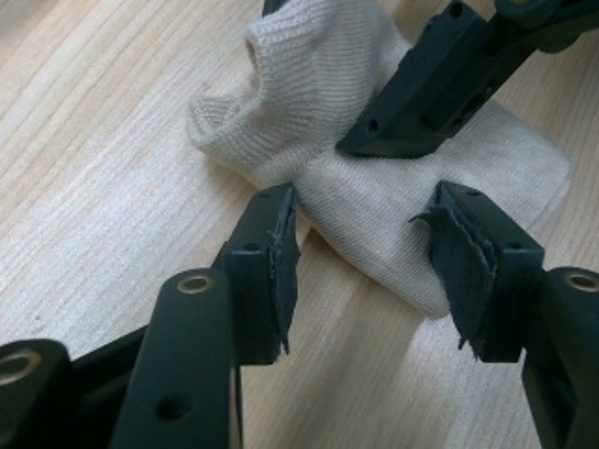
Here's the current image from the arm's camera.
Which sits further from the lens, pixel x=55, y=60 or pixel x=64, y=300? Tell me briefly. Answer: It would be pixel x=55, y=60.
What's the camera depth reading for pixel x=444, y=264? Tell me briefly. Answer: Maybe 0.087 m.
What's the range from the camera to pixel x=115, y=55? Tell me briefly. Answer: It's 0.137 m away.
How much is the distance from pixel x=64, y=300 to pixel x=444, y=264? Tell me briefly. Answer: Estimated: 0.096 m.
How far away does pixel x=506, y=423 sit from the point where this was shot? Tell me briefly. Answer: 0.099 m, roughly.
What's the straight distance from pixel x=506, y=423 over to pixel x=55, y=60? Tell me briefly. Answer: Straight line: 0.170 m.
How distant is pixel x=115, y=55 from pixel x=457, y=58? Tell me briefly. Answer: They're about 0.108 m apart.
